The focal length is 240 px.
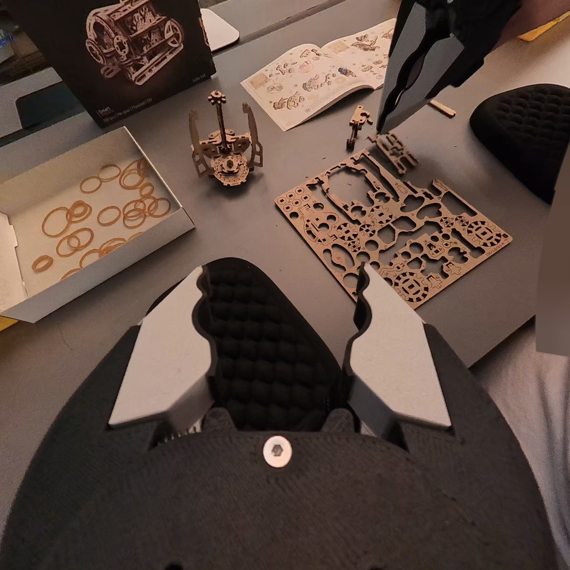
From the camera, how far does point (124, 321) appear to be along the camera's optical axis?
0.232m

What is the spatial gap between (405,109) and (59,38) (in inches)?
15.52

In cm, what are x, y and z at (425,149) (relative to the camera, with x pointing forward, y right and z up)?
(29.3, 17.2, 16.6)

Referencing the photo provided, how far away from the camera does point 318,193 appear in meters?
0.279

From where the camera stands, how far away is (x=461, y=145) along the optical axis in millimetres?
291

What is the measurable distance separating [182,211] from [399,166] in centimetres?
25.2

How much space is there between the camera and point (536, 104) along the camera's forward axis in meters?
0.279

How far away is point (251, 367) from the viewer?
19.1 centimetres

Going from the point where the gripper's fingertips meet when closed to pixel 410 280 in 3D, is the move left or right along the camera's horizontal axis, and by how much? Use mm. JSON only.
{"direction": "right", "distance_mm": 119}

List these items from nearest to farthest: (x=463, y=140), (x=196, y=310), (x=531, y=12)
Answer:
(x=196, y=310), (x=531, y=12), (x=463, y=140)

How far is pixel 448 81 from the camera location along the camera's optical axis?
0.212 m

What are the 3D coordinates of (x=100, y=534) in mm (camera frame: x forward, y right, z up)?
(40, -31, -42)

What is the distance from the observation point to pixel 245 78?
14.96 inches

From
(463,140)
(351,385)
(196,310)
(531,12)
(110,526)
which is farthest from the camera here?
(463,140)

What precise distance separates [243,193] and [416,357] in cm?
26.6

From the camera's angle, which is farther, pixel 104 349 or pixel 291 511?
pixel 104 349

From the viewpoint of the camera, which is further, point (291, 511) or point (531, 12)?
point (531, 12)

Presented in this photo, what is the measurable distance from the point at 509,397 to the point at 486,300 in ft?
0.282

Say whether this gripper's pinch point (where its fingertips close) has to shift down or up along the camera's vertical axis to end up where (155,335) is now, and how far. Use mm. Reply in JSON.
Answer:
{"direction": "down", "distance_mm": 32}

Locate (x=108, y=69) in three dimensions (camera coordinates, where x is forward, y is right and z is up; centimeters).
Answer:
(31.2, -23.0, 28.1)

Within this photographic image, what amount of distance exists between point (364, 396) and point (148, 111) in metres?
0.478

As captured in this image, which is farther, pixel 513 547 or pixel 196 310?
pixel 196 310

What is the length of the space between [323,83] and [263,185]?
18.9cm

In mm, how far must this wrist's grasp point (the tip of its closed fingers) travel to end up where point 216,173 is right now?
189

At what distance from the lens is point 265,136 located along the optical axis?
0.323m

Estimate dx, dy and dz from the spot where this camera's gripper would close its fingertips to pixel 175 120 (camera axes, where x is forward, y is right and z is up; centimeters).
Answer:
(19.8, -16.0, 22.7)

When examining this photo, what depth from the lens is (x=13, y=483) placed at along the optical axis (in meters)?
0.186
